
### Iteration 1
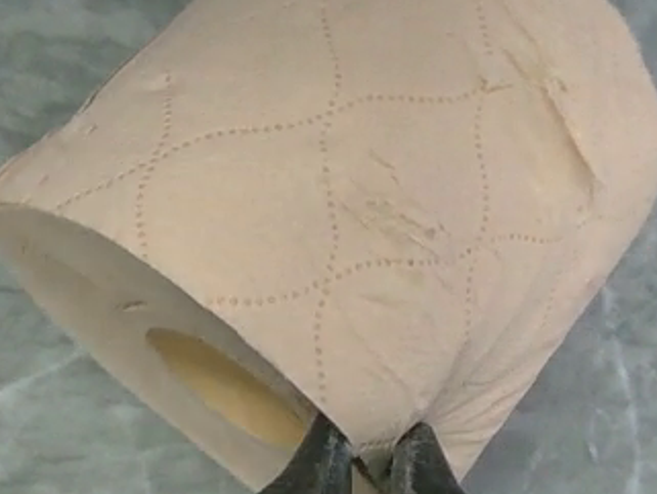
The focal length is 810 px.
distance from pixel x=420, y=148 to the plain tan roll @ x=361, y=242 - 0.8 inches
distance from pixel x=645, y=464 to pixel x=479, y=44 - 7.8 inches

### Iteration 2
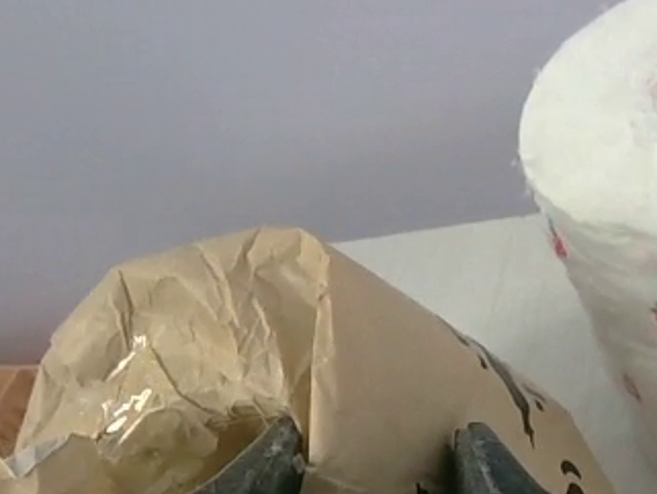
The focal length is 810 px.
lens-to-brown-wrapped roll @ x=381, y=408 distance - 5.1 inches
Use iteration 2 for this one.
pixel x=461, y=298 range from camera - 13.0 inches
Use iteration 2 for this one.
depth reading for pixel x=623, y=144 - 6.7 inches
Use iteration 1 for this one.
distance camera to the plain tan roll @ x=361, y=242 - 5.3 inches
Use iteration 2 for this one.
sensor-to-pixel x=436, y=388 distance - 5.6 inches
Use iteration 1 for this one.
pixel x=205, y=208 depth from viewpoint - 5.1 inches
